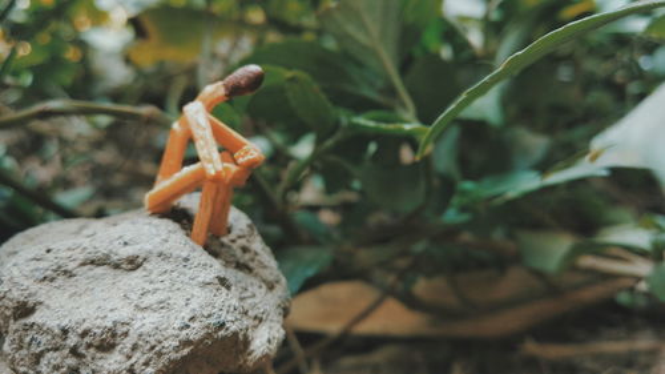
What's the overall length of the matchstick figurine near (x=210, y=157)?
2.4 cm

Please report the distance between the lens and the matchstick figurine near (x=210, y=157).
11.5 cm

What distance is there between the burnt match head near (x=244, y=80) and the matchstick figurine near (x=210, y=157)?
1.2 cm

